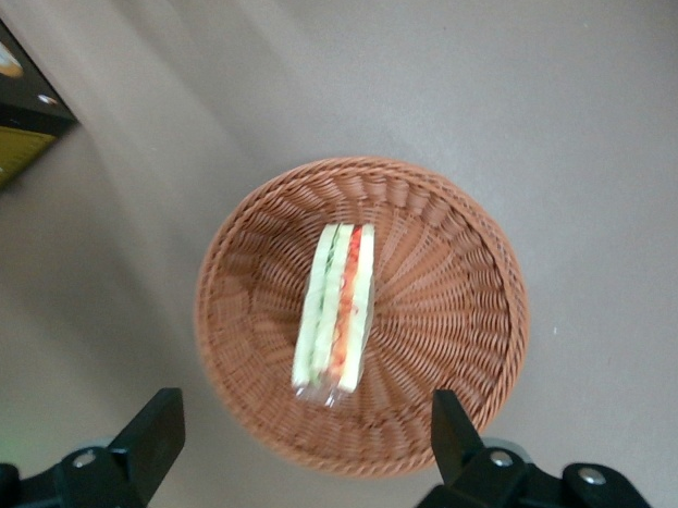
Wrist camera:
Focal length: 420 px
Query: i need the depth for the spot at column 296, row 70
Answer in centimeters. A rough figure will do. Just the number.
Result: 39
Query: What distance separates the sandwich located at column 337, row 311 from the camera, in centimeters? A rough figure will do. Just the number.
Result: 33
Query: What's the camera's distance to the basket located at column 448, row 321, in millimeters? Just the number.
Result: 399
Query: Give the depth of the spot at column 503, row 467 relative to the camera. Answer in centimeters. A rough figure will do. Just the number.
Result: 10
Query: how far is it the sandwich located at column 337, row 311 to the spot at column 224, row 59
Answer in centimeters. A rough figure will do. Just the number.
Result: 26
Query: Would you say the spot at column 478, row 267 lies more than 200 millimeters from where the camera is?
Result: yep
